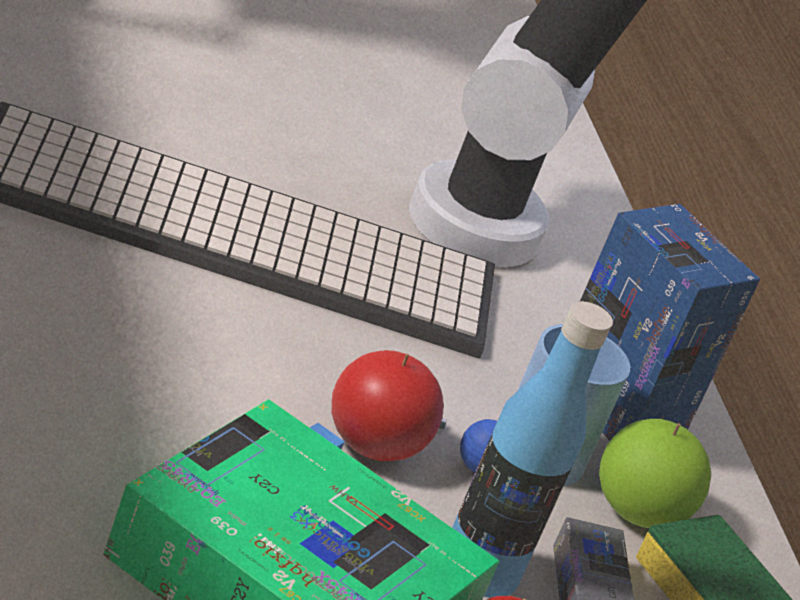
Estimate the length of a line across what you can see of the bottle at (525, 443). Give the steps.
Physical size ≈ 5.9 cm
Edge pixels: (494, 430), (572, 465)
Apparent size = √((572 - 494)² + (465 - 430)²) = 85 px
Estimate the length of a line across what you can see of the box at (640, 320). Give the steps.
Physical size ≈ 12.0 cm
Edge pixels: (583, 292), (721, 359)
Apparent size = √((721 - 583)² + (359 - 292)²) = 153 px
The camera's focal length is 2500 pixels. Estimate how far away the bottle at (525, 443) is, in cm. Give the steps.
Depth = focal length × physical size / apparent size = 2500 × 5.9 / 85 = 173.5 cm
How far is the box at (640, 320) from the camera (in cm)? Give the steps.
Depth = focal length × physical size / apparent size = 2500 × 12.0 / 153 = 196.1 cm
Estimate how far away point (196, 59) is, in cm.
225.4
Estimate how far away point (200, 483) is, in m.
1.664
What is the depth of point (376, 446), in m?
1.818
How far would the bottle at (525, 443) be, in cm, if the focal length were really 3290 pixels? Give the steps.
Depth = focal length × physical size / apparent size = 3290 × 5.9 / 85 = 228.4 cm
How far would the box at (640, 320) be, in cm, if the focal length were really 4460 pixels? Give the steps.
Depth = focal length × physical size / apparent size = 4460 × 12.0 / 153 = 349.8 cm
